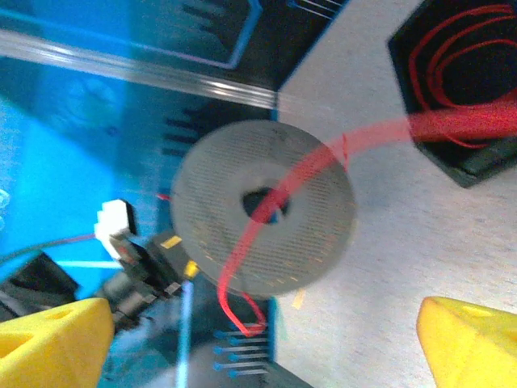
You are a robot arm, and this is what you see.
**Question:** How far ahead, along the approach direction, is the perforated round spool from the gripper fingers?
**Answer:** 26.1cm

**Question:** Is it a move to the right to line the TCP up with the perforated round spool? Write 1 for yes and 0 for no.
**Answer:** 0

